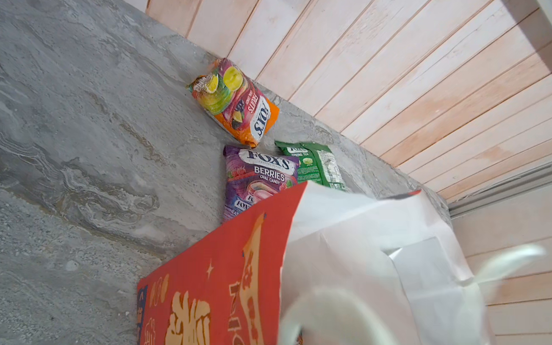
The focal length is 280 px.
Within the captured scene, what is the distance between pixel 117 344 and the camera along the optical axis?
27.4 cm

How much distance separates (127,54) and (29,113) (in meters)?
0.15

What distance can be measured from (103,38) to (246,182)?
0.896 ft

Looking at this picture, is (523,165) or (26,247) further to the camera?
(523,165)

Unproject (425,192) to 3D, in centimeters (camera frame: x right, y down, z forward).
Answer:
(41.6, 5.4, 79.0)

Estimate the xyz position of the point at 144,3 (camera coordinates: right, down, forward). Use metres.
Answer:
(-0.205, -0.243, 0.468)

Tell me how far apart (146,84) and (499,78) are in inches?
24.23

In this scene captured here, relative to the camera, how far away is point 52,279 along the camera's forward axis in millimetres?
269

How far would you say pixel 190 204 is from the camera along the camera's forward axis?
0.38m

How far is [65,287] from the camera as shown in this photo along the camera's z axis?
272 mm

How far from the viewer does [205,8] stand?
0.47m

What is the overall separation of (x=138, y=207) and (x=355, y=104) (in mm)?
453

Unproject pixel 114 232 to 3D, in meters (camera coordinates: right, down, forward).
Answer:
(-0.181, 0.064, 0.316)

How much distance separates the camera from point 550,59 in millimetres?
509

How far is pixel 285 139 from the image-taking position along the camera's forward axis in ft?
1.79

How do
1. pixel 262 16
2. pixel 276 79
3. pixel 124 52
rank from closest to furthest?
pixel 124 52, pixel 262 16, pixel 276 79

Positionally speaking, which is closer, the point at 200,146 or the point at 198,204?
the point at 198,204

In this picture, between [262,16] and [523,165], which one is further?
[523,165]

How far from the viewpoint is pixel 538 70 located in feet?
1.72

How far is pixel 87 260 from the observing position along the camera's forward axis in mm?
292

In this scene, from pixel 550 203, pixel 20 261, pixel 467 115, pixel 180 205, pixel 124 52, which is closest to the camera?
pixel 20 261

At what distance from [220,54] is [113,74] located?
191 millimetres

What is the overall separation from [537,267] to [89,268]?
0.92 metres
